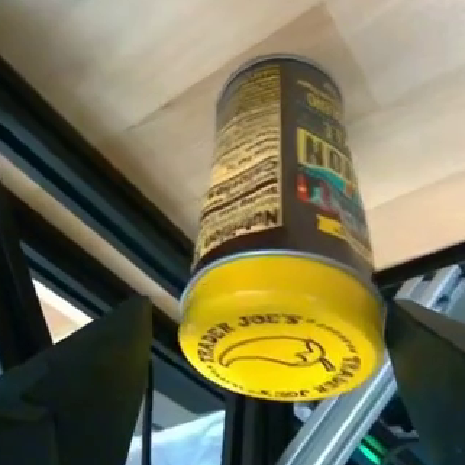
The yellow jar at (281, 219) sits 11.4 cm from the camera.
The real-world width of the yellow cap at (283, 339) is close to 4.7 cm.
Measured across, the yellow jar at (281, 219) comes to 4.6 cm.
